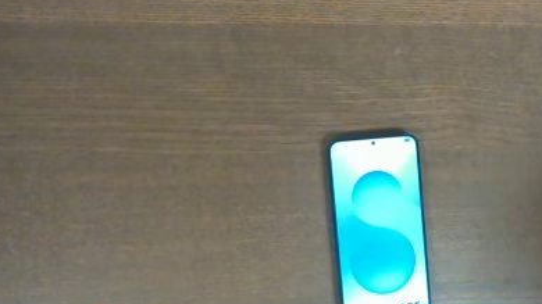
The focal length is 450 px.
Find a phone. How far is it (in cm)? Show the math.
Location: (375, 163)
Edge pixels: (334, 235), (425, 228)
Size in the image = sqrt((425 - 334)**2 + (235 - 228)**2) = 91 px
Physical size ~ 7.6 cm
Depth = focal length * physical size / size in the image = 450 * 7.6 / 91 = 37.6 cm
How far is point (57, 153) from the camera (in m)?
0.35
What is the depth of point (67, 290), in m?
0.35
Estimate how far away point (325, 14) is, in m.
0.38
